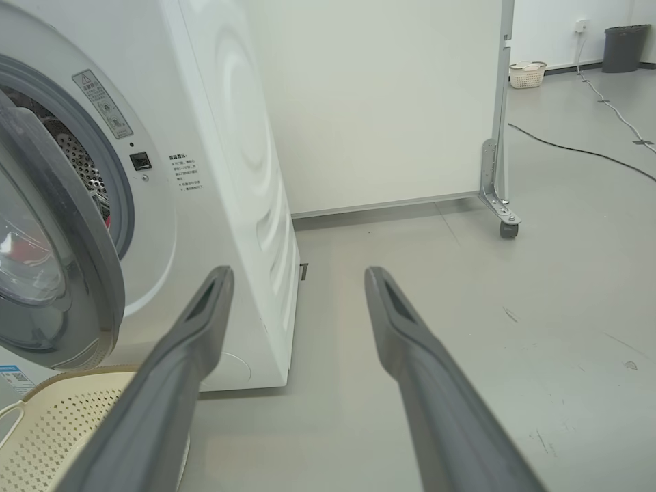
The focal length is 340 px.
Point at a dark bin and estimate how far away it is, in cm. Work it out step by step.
Pixel: (624, 38)
Edges: (605, 46), (641, 49)
Apparent size = √((641 − 605)² + (49 − 46)²) = 36 px
Physical size ≈ 22.8 cm
Depth = focal length × physical size / apparent size = 340 × 22.8 / 36 = 215.3 cm
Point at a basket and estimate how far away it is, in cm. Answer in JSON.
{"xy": [527, 70], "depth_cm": 207.6}
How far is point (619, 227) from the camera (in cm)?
81.9
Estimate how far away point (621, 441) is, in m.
0.432
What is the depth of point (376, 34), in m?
0.771
